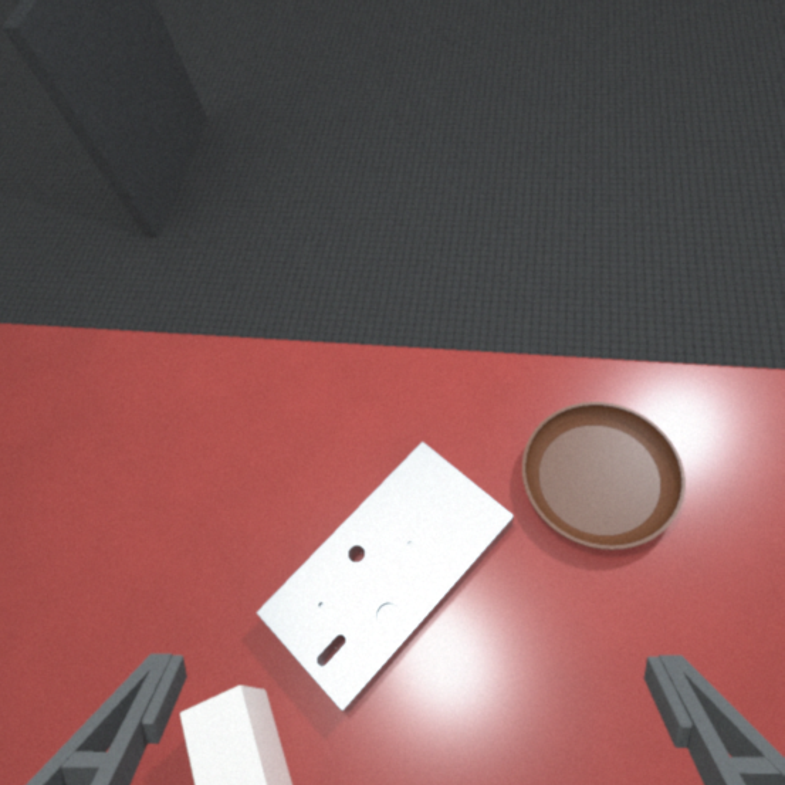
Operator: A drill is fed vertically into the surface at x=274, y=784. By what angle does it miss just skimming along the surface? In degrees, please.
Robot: 0
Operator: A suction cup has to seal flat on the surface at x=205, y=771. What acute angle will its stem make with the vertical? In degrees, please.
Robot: 0
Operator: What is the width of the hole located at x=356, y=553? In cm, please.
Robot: 1.3
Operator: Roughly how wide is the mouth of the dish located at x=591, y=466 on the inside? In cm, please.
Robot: 10.4
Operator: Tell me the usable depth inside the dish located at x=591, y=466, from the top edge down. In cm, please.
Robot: 1.4
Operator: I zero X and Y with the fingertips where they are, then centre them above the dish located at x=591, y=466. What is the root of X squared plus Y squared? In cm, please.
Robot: 18.1
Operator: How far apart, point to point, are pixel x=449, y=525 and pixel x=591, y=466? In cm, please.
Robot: 11.5
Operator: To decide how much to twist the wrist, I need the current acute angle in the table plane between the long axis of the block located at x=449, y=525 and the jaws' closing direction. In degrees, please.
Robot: 46
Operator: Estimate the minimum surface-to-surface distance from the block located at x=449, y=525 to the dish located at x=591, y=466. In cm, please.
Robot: 1.6
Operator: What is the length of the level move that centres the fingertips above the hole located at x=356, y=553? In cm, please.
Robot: 11.5
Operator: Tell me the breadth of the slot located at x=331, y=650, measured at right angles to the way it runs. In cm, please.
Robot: 0.8
